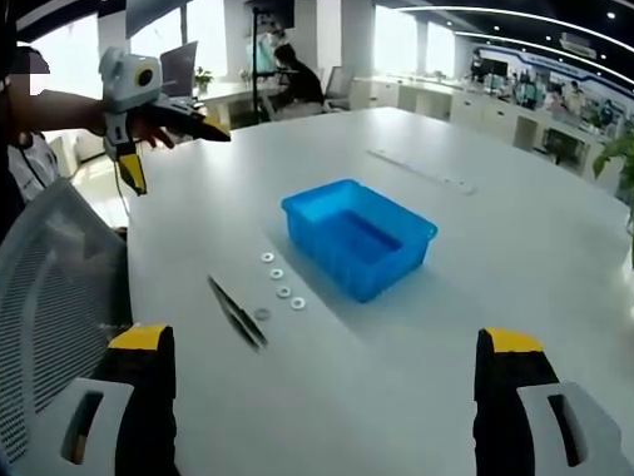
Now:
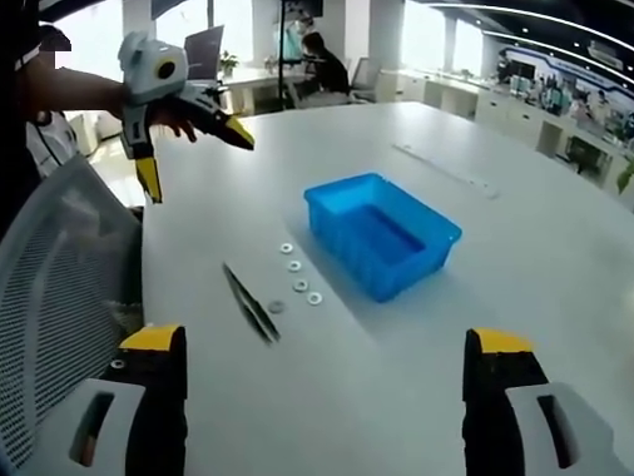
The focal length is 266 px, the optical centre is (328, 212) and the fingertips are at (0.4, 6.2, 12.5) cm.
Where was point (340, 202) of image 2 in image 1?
[317, 209]
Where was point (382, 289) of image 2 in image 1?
[363, 290]
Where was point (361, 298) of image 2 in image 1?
[343, 300]
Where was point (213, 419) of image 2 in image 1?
[204, 423]
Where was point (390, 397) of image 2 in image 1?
[379, 394]
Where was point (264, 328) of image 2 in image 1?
[251, 334]
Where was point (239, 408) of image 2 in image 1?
[232, 412]
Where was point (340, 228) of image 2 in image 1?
[319, 234]
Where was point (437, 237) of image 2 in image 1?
[415, 236]
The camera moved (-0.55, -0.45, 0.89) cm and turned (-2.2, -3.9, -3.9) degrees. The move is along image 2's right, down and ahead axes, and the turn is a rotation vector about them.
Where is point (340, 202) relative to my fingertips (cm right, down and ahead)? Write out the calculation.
In image 1: (317, 209)
Lens distortion: small
With the camera's turn undone = (317, 209) rotated by (2.2, 3.9, 3.9) degrees = (336, 199)
Shift in x = 336 - 340 = -4 px, too small to triangulate
Estimated depth ≈ 36.7 cm
Right of the camera = (x - centre x) · depth / focal length = (340 - 328) · 36.7 / 266 = 1.7 cm
Down from the camera = (y - centre y) · depth / focal length = (202 - 212) · 36.7 / 266 = -1.4 cm
Offset = (right, down, depth) - fingertips = (1.7, -1.4, 36.7) - (0.4, 6.2, 12.5) = (1.3, -7.6, 24.2) cm
Between the fingers? no
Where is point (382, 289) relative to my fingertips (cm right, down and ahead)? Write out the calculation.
In image 1: (363, 290)
Lens distortion: small
With the camera's turn undone = (363, 290) rotated by (2.2, 3.9, 3.9) degrees = (376, 283)
Shift in x = 376 - 382 = -6 px, too small to triangulate
Estimated depth ≈ 24.3 cm
Right of the camera ≈ 5.2 cm
Down from the camera ≈ 7.4 cm
Offset = (right, down, depth) - fingertips = (5.2, 7.4, 24.3) - (0.4, 6.2, 12.5) = (4.8, 1.2, 11.8) cm
Between the fingers? no
